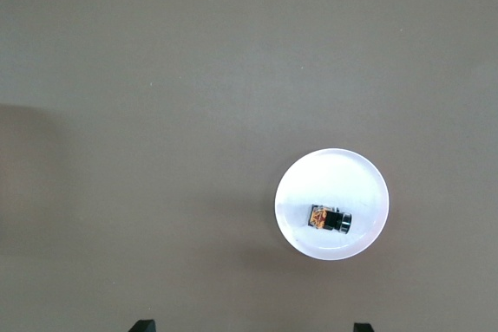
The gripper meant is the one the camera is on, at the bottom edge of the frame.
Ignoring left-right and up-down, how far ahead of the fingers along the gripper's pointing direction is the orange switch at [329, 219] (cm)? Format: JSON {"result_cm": 38.0}
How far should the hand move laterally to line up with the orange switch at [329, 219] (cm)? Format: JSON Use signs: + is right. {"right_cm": 9.4}
